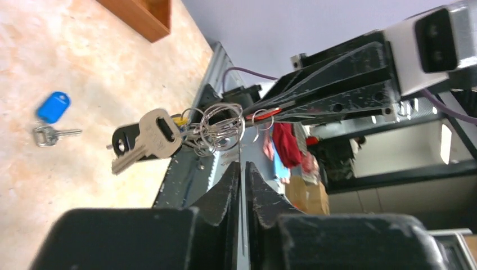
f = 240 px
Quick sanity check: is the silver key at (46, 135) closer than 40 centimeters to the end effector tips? Yes
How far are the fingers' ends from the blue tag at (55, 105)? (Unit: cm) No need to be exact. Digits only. 27
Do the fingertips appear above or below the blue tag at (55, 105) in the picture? Below
